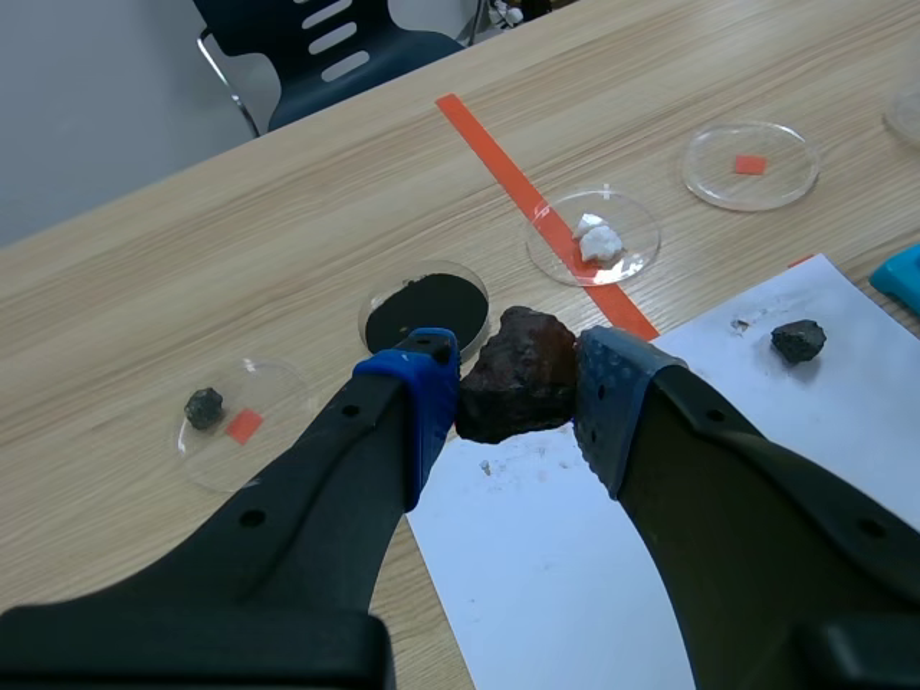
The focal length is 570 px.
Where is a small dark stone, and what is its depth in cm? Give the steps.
Pixel: (204, 408)
Edge pixels: (204, 388), (204, 430)
Span in pixels = 430 - 388 = 42 px
Physical span ~ 2.7 cm
Depth = focal length * physical span / span in pixels = 570 * 2.7 / 42 = 36.6 cm
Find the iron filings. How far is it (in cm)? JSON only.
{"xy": [421, 306], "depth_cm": 38.8}
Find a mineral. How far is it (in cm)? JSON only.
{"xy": [515, 377], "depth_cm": 13.6}
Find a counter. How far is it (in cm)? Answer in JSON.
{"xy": [171, 273], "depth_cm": 45.8}
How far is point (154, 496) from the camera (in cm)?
34.6
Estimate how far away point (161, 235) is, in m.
0.489
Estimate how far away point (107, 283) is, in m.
0.466
